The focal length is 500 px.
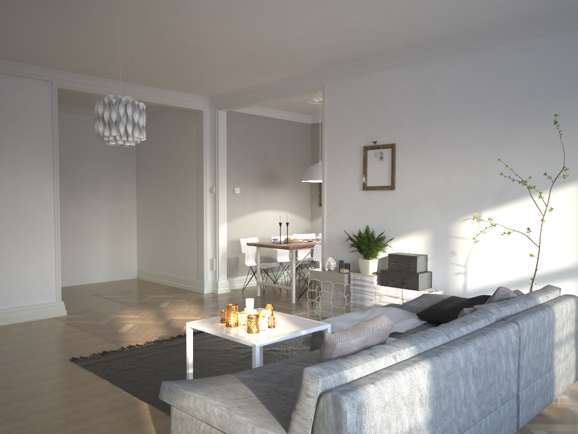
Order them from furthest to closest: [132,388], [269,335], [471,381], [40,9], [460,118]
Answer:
[460,118], [40,9], [132,388], [269,335], [471,381]

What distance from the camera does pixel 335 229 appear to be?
564cm

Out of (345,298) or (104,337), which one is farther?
(345,298)

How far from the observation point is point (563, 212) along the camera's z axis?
3.98 m

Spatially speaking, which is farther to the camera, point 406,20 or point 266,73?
point 266,73

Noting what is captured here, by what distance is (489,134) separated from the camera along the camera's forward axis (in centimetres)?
438

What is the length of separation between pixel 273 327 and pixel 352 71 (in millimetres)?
3213

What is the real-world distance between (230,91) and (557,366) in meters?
5.06

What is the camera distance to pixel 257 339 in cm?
300

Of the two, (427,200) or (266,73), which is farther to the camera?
(266,73)

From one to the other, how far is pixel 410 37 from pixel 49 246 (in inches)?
174

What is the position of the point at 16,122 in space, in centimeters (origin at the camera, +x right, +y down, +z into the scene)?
(-294, -111, 540)

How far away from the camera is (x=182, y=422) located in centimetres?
229

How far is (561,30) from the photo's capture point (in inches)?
155

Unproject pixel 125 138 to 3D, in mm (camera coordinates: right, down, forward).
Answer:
(-1145, -601, 3495)

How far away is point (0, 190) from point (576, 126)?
551 centimetres

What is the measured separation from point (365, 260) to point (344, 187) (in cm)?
92

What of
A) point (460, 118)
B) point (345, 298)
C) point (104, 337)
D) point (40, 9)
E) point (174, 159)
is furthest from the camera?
point (174, 159)

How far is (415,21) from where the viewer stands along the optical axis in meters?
4.05

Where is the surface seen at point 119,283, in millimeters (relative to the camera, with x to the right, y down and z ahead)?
(-2737, 942, 8075)

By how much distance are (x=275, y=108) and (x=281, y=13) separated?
3.96m

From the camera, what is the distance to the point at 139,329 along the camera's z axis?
5.19m

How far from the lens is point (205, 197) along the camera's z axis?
718cm
